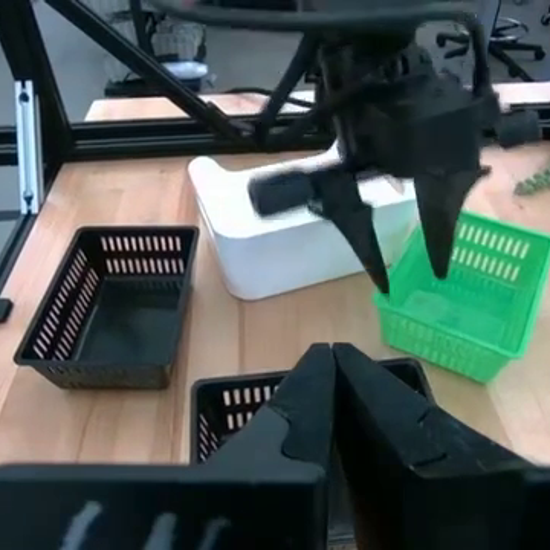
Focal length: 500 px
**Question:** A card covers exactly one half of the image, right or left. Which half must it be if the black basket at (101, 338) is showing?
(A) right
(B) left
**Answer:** (A)

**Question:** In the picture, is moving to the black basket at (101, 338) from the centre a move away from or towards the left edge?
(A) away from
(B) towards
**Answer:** (B)

